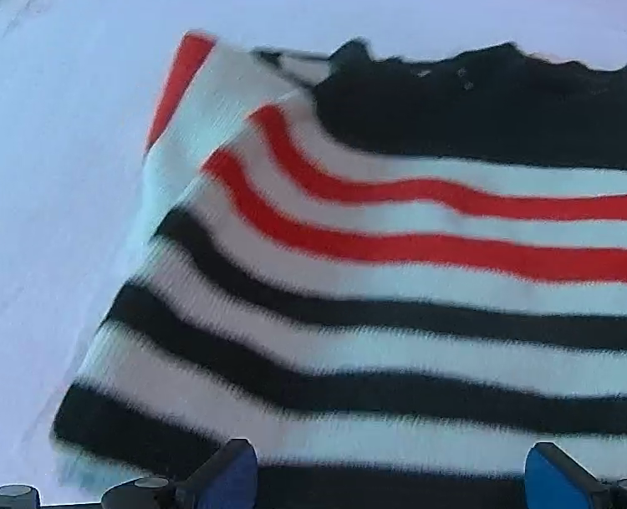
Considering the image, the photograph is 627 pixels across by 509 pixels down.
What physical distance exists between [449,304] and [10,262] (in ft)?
0.520

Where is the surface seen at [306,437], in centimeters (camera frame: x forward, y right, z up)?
(16.9, -0.3, -5.1)

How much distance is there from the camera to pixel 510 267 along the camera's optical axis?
0.730 ft

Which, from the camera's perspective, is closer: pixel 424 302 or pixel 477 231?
pixel 424 302

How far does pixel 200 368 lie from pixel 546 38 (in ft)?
1.126

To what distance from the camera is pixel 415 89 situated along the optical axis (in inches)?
12.33

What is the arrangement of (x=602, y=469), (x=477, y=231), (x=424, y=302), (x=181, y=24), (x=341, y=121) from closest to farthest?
1. (x=602, y=469)
2. (x=424, y=302)
3. (x=477, y=231)
4. (x=341, y=121)
5. (x=181, y=24)

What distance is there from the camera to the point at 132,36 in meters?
0.360

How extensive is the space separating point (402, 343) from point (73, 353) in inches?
4.10

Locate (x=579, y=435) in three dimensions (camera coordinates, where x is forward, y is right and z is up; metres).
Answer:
(0.172, 0.080, -0.054)

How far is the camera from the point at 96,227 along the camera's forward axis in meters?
0.227

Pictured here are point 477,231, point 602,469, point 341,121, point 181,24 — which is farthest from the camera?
point 181,24

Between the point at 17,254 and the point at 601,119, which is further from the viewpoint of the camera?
the point at 601,119

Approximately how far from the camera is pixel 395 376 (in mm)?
186

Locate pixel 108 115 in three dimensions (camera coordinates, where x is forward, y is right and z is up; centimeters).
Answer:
(28.9, -10.1, 6.8)

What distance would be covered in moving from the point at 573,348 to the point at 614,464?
4.4 cm

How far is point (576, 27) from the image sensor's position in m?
0.421

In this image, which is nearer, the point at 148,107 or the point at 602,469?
the point at 602,469

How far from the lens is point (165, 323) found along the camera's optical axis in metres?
0.184

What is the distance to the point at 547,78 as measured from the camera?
1.092 ft

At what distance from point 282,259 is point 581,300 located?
0.108 m

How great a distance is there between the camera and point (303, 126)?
0.277 meters

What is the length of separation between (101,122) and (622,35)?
14.91 inches
